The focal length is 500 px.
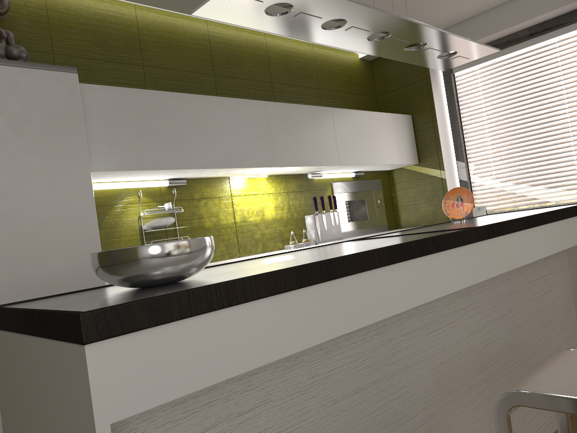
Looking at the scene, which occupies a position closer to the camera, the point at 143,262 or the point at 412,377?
the point at 143,262

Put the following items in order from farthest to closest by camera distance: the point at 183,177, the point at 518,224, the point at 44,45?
the point at 183,177 → the point at 44,45 → the point at 518,224

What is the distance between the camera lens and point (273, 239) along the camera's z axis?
356 centimetres

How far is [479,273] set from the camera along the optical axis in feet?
5.90

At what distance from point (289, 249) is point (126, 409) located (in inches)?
104

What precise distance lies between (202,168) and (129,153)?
1.41 feet

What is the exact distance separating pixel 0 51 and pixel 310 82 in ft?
7.69

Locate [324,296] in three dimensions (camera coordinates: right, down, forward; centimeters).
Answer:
(9, 20, 124)

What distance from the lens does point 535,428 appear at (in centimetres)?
242

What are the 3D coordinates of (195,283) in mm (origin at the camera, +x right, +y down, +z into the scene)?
(-213, 155, 1150)

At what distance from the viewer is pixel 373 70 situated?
4.64 m

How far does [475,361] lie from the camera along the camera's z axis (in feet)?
6.91

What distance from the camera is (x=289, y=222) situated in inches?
145

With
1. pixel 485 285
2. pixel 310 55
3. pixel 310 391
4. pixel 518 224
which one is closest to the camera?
pixel 310 391

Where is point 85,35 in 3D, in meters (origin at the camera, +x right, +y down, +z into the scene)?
(-1.14, -1.01, 2.79)

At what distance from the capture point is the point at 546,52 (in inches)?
511

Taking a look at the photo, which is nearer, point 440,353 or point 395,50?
point 440,353

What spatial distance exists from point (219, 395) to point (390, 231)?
3206mm

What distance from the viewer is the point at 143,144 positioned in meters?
2.59

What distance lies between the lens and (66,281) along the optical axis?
2.12 meters

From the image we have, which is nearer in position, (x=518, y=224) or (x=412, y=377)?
(x=412, y=377)

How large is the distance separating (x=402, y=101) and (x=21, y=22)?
304 centimetres

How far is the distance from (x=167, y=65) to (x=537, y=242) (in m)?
2.33
